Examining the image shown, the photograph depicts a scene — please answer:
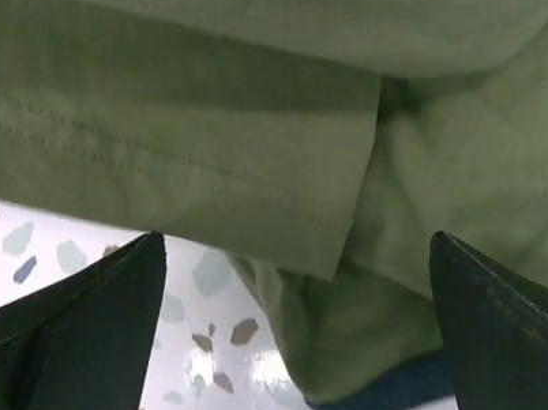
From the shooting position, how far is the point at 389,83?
18.7 cm

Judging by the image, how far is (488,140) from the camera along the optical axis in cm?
18.3

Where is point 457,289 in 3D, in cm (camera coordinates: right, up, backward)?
(4.3, -2.0, -12.4)

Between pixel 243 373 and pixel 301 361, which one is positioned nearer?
pixel 301 361

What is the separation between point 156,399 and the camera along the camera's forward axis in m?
0.232

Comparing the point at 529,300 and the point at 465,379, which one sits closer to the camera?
the point at 529,300

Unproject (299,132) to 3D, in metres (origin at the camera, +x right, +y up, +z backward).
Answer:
(0.008, 0.023, -0.167)

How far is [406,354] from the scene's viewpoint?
187 mm

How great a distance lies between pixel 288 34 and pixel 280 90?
31 millimetres

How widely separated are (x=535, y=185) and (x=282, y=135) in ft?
0.290

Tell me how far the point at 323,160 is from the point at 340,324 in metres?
0.061

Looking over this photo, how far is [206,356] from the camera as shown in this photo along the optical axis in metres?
0.224

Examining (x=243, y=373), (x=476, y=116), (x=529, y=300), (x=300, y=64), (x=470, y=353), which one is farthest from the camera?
(x=243, y=373)

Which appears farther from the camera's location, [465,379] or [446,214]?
[446,214]

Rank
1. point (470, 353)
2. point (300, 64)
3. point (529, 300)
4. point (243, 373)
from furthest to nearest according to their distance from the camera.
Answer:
point (243, 373) > point (300, 64) > point (470, 353) > point (529, 300)

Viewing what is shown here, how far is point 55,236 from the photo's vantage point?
249 millimetres

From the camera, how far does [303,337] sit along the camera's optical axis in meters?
0.192

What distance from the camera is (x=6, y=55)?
14.3cm

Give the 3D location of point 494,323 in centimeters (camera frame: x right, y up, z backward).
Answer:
(4.2, -2.2, -10.0)

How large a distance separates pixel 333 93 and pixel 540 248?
89 millimetres

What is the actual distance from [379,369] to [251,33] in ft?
0.401

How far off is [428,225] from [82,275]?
0.391ft

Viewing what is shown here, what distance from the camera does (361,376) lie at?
0.188m
